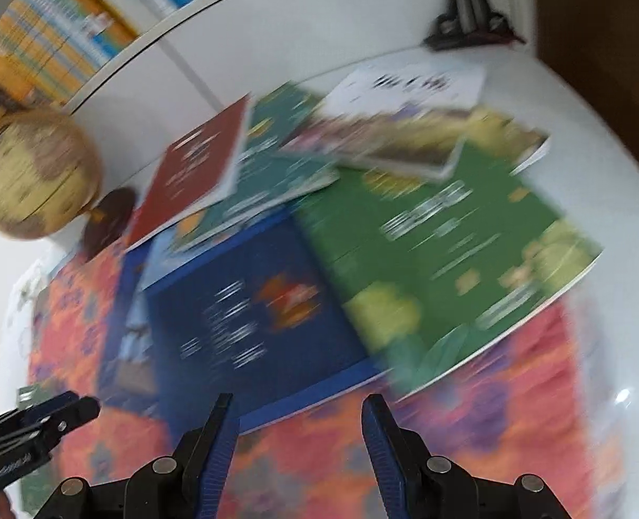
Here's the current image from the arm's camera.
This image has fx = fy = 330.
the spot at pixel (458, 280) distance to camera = 190 millimeters
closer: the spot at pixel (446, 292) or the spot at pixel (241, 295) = the spot at pixel (446, 292)
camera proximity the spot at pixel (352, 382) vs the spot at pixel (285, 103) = the spot at pixel (352, 382)
